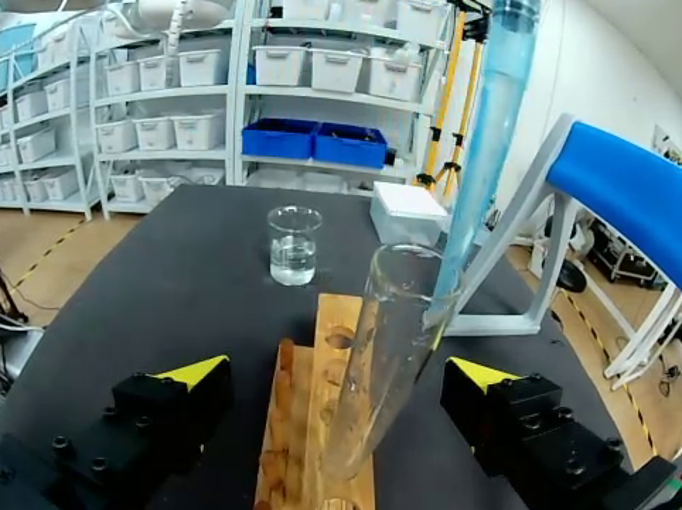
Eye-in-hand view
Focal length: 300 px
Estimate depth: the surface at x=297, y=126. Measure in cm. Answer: 204
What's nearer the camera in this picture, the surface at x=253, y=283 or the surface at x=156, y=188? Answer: surface at x=253, y=283
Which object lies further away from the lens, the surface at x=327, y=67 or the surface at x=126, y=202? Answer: surface at x=126, y=202
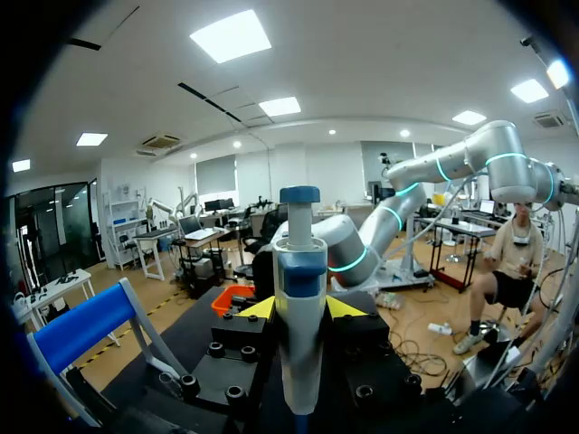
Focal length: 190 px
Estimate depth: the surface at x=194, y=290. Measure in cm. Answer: 218
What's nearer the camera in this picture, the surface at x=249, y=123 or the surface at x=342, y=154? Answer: surface at x=249, y=123
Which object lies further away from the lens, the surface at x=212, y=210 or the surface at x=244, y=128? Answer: surface at x=212, y=210
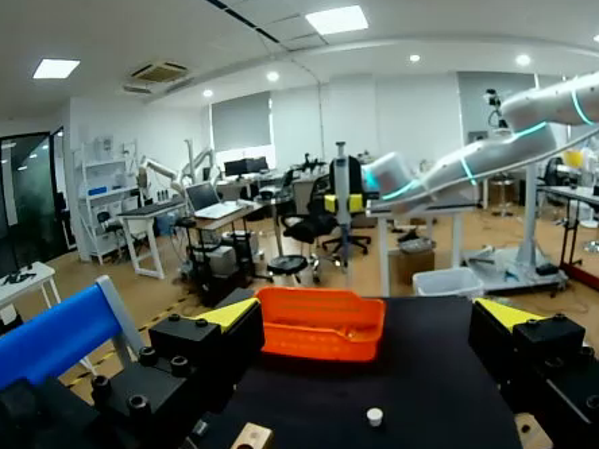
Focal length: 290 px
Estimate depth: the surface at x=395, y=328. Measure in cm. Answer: 59
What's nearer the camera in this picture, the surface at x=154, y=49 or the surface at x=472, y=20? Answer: surface at x=472, y=20
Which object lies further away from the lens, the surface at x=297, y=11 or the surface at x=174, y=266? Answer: surface at x=174, y=266
